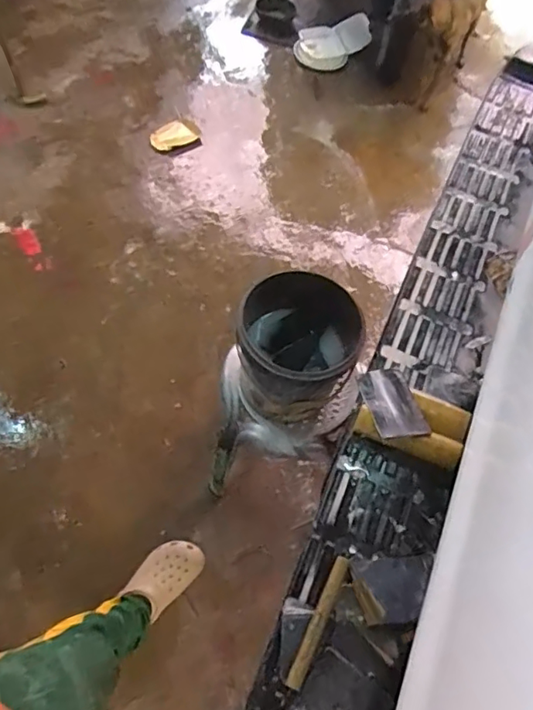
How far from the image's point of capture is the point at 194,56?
246.1 cm

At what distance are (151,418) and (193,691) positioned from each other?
2.306 feet

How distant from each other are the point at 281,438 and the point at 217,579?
49.2cm

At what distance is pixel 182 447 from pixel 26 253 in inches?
35.29

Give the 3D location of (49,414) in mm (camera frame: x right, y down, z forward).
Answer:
(-641, 177, 1620)

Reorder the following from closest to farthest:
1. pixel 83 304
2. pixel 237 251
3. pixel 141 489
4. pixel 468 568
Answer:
1. pixel 468 568
2. pixel 141 489
3. pixel 83 304
4. pixel 237 251

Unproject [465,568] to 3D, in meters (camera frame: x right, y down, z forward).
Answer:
(0.219, 0.235, 0.579)

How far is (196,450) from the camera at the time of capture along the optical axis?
1.55m

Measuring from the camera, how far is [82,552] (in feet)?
4.65

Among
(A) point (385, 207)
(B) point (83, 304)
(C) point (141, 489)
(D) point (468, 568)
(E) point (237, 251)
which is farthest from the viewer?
(A) point (385, 207)

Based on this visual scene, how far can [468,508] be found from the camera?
0.61 metres

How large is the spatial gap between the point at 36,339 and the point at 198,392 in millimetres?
568

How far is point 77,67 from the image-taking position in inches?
96.82

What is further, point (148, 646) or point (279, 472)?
point (279, 472)

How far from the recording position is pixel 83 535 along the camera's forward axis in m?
1.44

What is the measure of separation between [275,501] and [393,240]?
3.568ft

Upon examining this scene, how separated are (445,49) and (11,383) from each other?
6.627 ft

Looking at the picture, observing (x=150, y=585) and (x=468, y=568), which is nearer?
(x=468, y=568)

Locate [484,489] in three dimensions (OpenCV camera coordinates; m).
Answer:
(0.251, 0.155, 0.603)

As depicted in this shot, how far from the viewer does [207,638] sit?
130.9 cm

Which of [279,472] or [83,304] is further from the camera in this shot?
[83,304]

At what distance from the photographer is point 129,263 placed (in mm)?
1835

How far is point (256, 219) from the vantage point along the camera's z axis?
2024 millimetres
